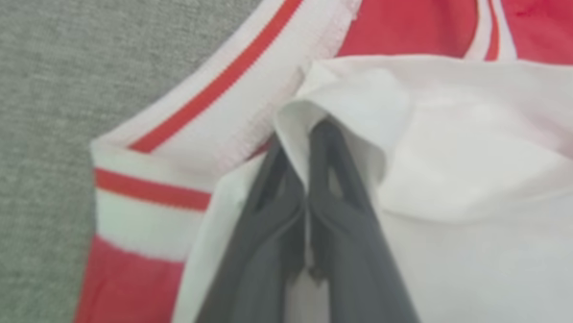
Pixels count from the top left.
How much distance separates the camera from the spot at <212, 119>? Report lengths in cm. 10.5
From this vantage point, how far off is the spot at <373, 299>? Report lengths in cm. 6.7
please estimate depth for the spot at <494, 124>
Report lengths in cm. 11.4
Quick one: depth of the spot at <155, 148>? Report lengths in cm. 10.0
